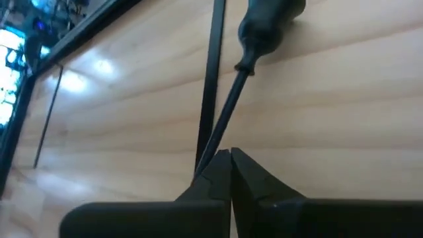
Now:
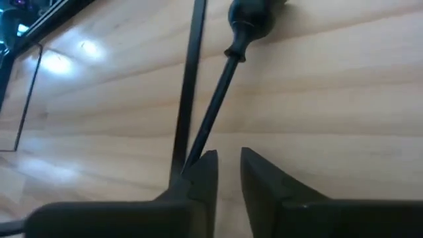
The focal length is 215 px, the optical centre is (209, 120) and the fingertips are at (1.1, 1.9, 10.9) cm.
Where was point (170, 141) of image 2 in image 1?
[191, 158]
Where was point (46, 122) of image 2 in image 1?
[66, 139]
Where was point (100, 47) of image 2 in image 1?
[118, 66]
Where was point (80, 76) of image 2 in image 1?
[99, 94]
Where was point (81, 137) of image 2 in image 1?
[100, 153]
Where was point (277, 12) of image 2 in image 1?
[286, 28]
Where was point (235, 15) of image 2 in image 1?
[245, 32]
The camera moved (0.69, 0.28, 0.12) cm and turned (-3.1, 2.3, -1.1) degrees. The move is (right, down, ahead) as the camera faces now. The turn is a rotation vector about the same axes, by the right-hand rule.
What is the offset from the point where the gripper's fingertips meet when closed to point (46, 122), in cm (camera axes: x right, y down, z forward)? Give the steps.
Same point in image 1: (66, 139)
Lens distortion: small
Corrected for the turn = (66, 139) rotated by (3.1, -2.3, 1.1) degrees = (53, 125)
Shift in x = 53 − 46 = 7 px, too small to triangulate
Depth ≈ 26.3 cm
Right of the camera ≈ -20.2 cm
Down from the camera ≈ 0.3 cm
Offset = (right, down, depth) − fingertips = (-20.2, 0.3, 26.3) − (1.1, 1.9, 10.9) = (-21.3, -1.6, 15.4) cm
If I closed now, would that point be between the fingertips? no
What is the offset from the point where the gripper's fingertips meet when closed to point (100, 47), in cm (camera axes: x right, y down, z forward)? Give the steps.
Same point in image 1: (118, 66)
Lens distortion: small
Corrected for the turn = (118, 66) rotated by (3.1, -2.3, 1.1) degrees = (107, 50)
Shift in x = 107 − 100 = 7 px, too small to triangulate
Depth ≈ 21.7 cm
Right of the camera ≈ -11.2 cm
Down from the camera ≈ -7.4 cm
Offset = (right, down, depth) − fingertips = (-11.2, -7.4, 21.7) − (1.1, 1.9, 10.9) = (-12.3, -9.3, 10.8) cm
If I closed now, would that point be between the fingertips? no
